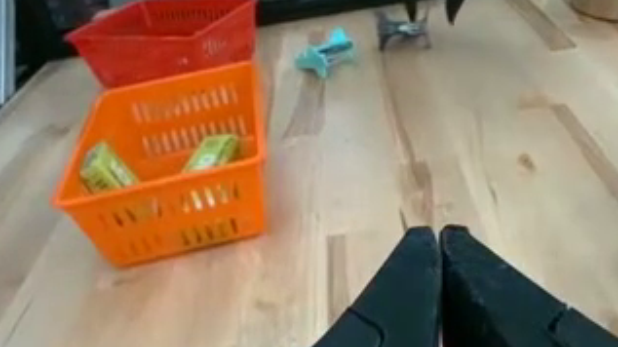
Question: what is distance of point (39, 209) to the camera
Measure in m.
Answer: around 0.462 m

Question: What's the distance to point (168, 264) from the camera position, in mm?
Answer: around 376 mm

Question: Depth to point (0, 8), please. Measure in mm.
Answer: around 699 mm

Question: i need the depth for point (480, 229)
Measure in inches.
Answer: around 13.4 in

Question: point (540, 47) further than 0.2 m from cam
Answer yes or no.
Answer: yes

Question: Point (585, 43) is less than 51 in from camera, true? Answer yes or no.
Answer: yes

